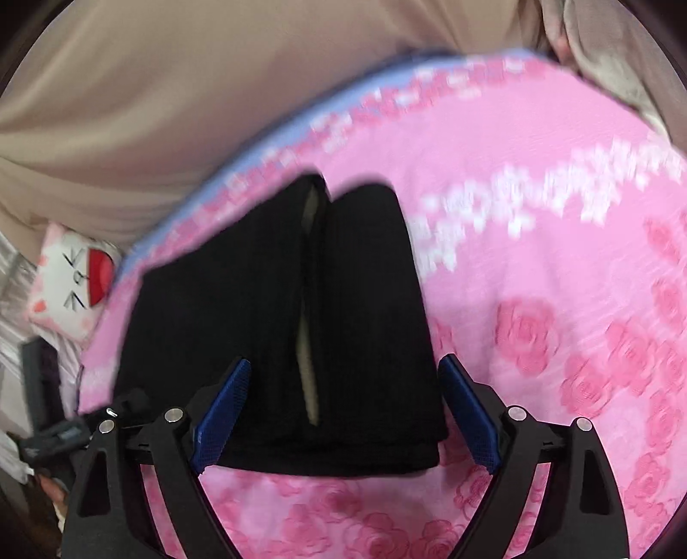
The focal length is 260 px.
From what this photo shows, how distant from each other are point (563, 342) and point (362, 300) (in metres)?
0.105

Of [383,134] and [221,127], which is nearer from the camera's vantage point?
[383,134]

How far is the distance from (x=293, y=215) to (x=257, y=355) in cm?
9.3

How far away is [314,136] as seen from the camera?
0.333m

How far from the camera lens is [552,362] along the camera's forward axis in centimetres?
8.7

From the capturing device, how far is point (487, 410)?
70mm

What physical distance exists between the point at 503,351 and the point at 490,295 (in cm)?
2.9

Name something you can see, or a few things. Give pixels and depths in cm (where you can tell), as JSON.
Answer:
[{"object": "beige cover", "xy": [171, 108], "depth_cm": 28.8}, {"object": "white plush toy", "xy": [71, 279]}]

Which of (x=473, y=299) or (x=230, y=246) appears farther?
(x=230, y=246)

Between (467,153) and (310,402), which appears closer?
(310,402)

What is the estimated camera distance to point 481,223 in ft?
0.459

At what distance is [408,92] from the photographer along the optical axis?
0.289 m

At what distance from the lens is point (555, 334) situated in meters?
0.091

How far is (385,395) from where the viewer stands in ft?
0.369

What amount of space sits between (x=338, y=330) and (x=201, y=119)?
1.463 ft

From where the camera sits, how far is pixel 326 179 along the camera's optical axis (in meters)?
0.250

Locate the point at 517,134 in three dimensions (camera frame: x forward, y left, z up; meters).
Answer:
(0.162, -0.147, 0.133)

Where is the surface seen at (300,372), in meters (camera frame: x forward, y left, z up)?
(0.129, 0.023, -0.041)
